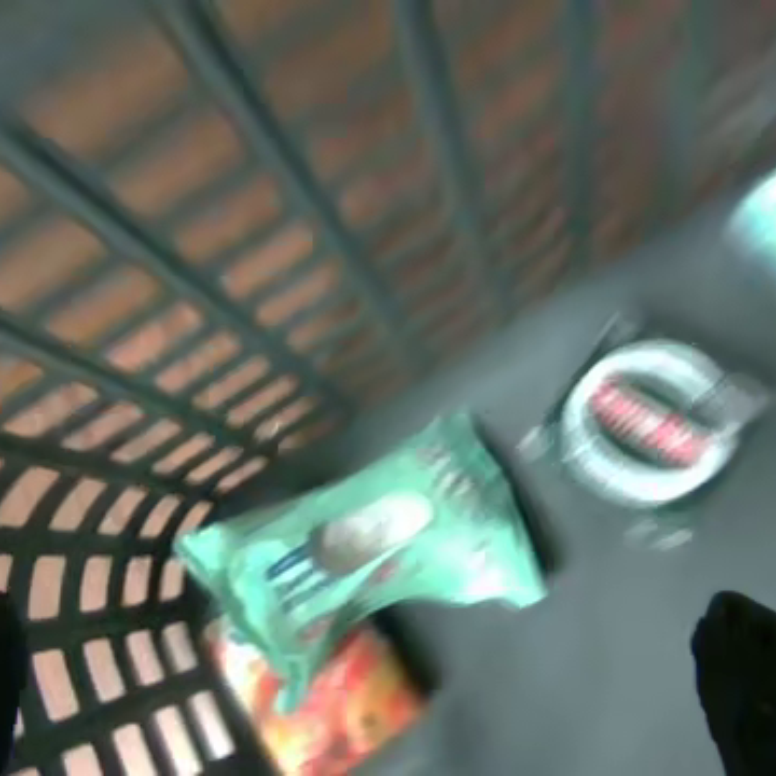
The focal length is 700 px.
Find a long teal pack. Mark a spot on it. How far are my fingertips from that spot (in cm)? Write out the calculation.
Where the fingertips would meet: at (344, 637), depth ≈ 9.5 cm
Long teal pack: at (402, 535), depth ≈ 25.2 cm
Forward = object depth − fingertip depth = 25.2 − 9.5 = 15.7 cm
Right of the fingertips ≈ 1.9 cm
Down from the fingertips ≈ 1.9 cm
Distance = √(forward² + right² + down²) = √(15.7² + 1.9² + 1.9²) = 15.9 cm
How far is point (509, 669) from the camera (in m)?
0.27
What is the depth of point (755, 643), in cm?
7.8
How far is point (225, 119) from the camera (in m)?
0.13
